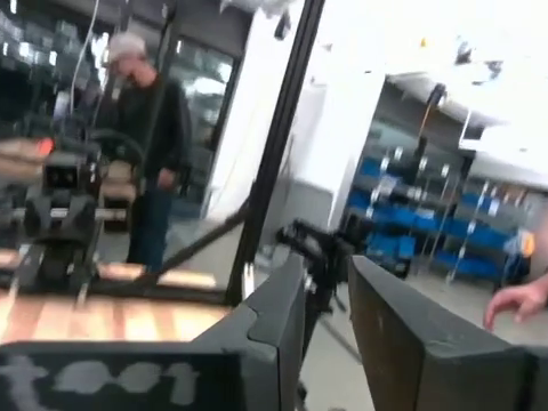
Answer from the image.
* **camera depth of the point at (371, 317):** 0.08 m
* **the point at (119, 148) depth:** 2.24 m
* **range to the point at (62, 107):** 3.62 m
